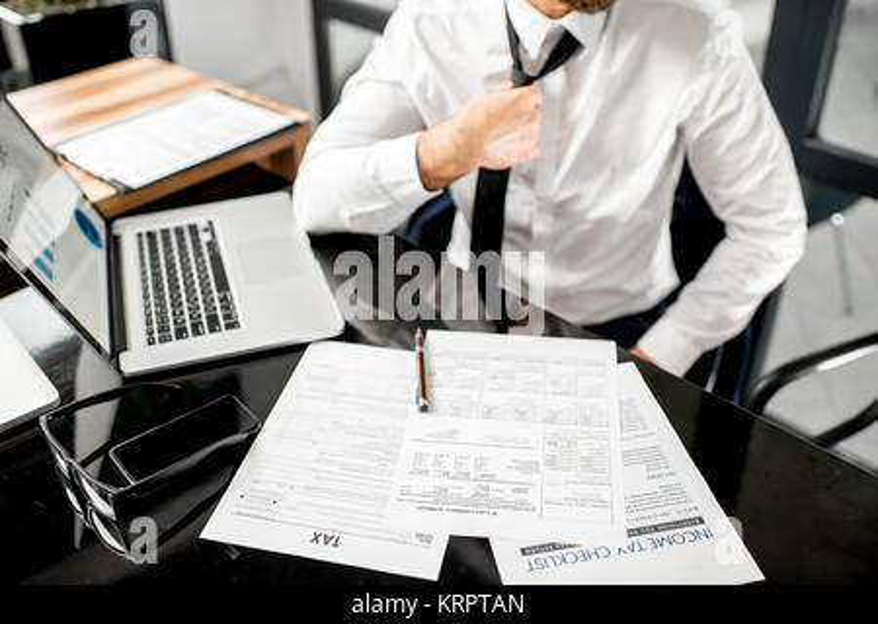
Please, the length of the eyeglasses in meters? about 0.18m
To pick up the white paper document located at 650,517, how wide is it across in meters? about 0.20m
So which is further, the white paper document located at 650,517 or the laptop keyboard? the laptop keyboard
